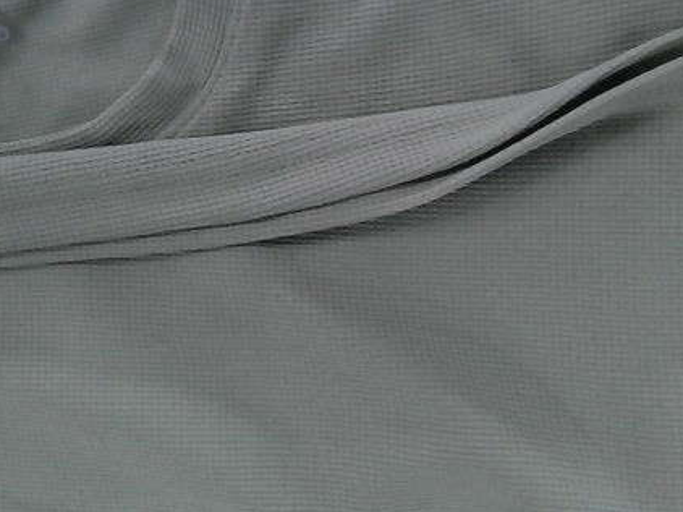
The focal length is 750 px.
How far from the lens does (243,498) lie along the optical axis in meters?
0.265

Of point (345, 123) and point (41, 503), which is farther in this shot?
point (41, 503)

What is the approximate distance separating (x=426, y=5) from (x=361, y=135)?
45 mm

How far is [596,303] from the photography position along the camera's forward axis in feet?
0.814

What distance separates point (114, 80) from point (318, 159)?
0.073 m

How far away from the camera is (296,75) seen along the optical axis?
9.41 inches

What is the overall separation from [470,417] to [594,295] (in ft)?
0.188

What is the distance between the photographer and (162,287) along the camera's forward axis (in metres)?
0.254

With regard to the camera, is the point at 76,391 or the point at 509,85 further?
the point at 76,391

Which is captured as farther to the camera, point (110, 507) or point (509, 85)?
point (110, 507)

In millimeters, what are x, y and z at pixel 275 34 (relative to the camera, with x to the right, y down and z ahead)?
(-21, -71, 237)

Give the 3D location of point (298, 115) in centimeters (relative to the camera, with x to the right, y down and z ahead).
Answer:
(-1.4, -4.6, 24.2)

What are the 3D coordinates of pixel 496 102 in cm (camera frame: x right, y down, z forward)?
(4.9, -4.9, 23.7)

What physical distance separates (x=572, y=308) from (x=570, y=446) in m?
0.046

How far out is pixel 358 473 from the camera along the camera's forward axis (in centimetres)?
26.1

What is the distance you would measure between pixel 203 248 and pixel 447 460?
4.29 inches

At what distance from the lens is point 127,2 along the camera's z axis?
0.237 meters

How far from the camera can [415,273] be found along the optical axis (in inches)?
9.80

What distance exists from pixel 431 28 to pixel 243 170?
0.075 m

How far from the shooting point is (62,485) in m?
0.264

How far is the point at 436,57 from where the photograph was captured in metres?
0.236
